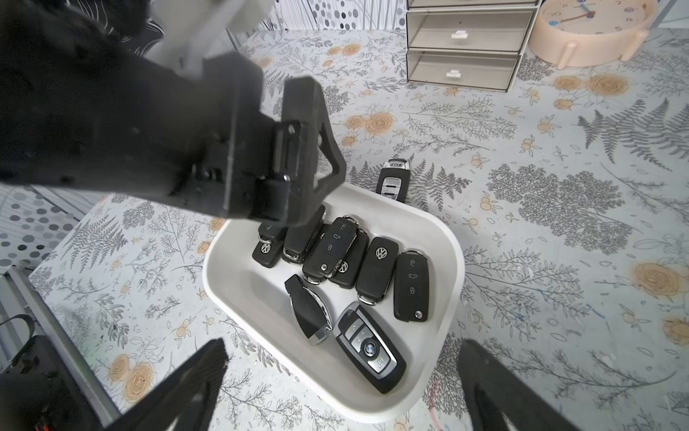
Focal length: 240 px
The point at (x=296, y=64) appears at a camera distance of 21 in.
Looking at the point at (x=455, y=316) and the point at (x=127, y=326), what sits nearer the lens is the point at (x=455, y=316).
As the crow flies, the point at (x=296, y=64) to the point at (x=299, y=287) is 18 in.
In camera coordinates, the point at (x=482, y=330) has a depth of 9 in.
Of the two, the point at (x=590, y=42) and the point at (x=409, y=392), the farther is the point at (x=590, y=42).
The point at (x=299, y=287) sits 11 in from the camera.
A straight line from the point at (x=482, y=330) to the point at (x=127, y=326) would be 17 in long.
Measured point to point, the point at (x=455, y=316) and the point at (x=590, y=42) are 14 in apart.
